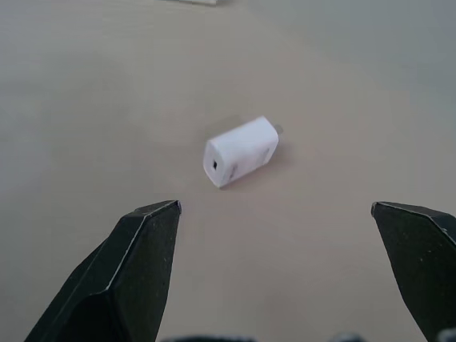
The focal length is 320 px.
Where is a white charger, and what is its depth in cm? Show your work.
Position in the image: (238, 151)
Endpoints: (204, 169), (277, 132)
Apparent size = sqrt((277 - 204)^2 + (169 - 132)^2) = 82 px
Actual size: about 6.0 cm
Depth = focal length * actual size / apparent size = 320 * 6.0 / 82 = 23.4 cm
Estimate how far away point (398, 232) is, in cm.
8.7
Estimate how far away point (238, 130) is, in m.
0.221
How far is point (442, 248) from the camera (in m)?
0.069
